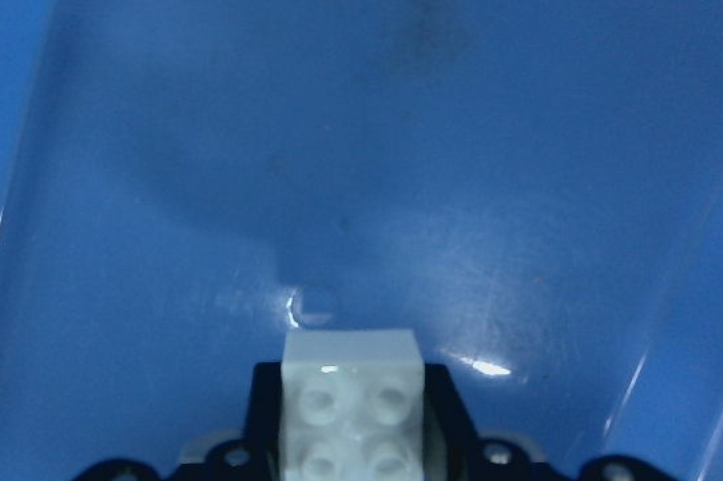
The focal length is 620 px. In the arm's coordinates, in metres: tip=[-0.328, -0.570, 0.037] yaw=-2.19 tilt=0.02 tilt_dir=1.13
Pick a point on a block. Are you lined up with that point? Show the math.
Block: pixel (350, 437)
Spot straight below the gripper: (349, 330)
Gap right in the picture ≈ -0.002 m
Gap up in the picture ≈ 0.005 m, after correcting for the viewing angle (in raw pixels, the point is below the landing spot)
Picture right, in the arm's axes = (cos(yaw), sin(yaw)) = (cos(-2.19), sin(-2.19)) = (-0.580, -0.814)
Picture up, in the arm's axes = (-sin(yaw), cos(yaw)) = (0.814, -0.580)
Move = gap right × picture right + gap up × picture up = -0.002 × (-0.580, -0.814) + 0.005 × (0.814, -0.580) = (0.005, -0.001) m
Goal = tip + move = (-0.328, -0.570) + (0.005, -0.001) = (-0.323, -0.571) m
Distance to move = √(0.005² + (-0.001)²) = 0.005 m
Lined up (within 0.02 m)? 0.005 < 0.02, so yes
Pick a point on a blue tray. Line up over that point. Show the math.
Blue tray: pixel (222, 100)
Spot straight below the gripper: (349, 330)
Gap right in the picture ≈ -0.040 m
Gap up in the picture ≈ 0.076 m
Picture right, in the arm's axes = (cos(yaw), sin(yaw)) = (cos(-2.19), sin(-2.19)) = (-0.580, -0.814)
Picture up, in the arm's axes = (-sin(yaw), cos(yaw)) = (0.814, -0.580)
Move = gap right × picture right + gap up × picture up = -0.040 × (-0.580, -0.814) + 0.076 × (0.814, -0.580) = (0.085, -0.012) m
Goal = tip + move = (-0.328, -0.570) + (0.085, -0.012) = (-0.243, -0.582) m
Distance to move = √(0.085² + (-0.012)²) = 0.086 m
Lined up already (within 0.02 m)? 0.086 ≥ 0.02, so no
